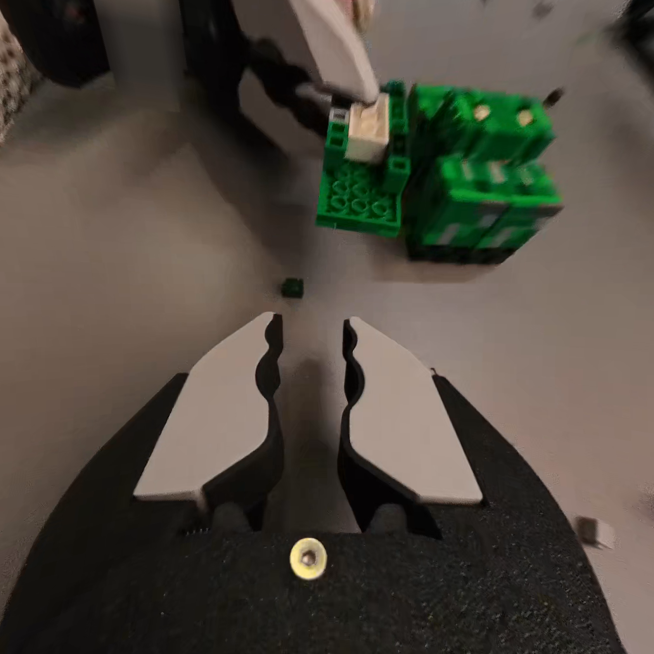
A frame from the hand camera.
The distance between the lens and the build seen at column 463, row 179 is 17.0 centimeters.
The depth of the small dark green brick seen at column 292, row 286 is 16.8 centimeters.
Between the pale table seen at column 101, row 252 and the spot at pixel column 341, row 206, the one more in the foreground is the spot at pixel column 341, row 206.
